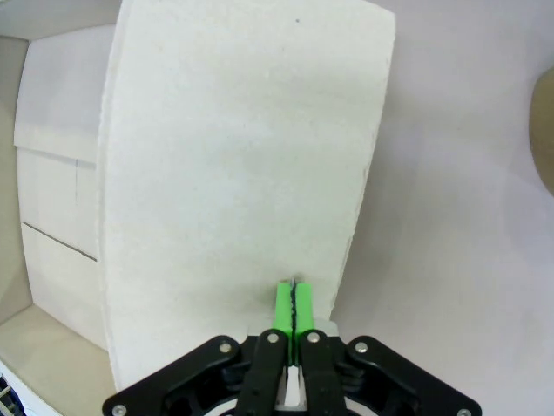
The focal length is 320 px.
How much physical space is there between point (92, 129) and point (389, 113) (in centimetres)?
23.8

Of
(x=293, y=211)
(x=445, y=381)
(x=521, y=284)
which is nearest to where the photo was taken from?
(x=293, y=211)

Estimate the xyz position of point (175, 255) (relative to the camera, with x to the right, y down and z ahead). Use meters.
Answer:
(-0.045, 0.021, 0.133)

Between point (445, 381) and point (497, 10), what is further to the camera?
point (445, 381)

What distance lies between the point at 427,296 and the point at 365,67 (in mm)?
171

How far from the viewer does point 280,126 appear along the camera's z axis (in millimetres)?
121

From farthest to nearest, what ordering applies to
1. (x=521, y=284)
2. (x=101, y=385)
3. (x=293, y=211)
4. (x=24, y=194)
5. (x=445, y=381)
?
1. (x=24, y=194)
2. (x=101, y=385)
3. (x=445, y=381)
4. (x=521, y=284)
5. (x=293, y=211)

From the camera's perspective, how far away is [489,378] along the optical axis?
20.7 cm

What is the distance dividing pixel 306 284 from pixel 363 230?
8.9 cm

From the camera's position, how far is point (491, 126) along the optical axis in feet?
0.560

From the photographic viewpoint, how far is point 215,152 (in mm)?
122

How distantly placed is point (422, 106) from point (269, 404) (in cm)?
18.8

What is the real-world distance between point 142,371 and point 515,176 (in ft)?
0.901

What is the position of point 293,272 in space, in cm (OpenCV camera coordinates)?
(0.7, 2.9, 14.0)

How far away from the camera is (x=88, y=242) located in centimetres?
26.5

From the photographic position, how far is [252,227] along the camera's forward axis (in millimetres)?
132

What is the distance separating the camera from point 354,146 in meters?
0.126

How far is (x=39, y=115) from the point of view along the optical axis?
0.245m

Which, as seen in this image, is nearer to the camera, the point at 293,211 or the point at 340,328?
the point at 293,211

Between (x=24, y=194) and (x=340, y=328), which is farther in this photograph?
(x=24, y=194)

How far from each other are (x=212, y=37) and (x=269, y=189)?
6.7 centimetres

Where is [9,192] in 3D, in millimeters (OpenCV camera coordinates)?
(-317, -21, 269)

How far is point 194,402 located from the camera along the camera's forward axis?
84 millimetres
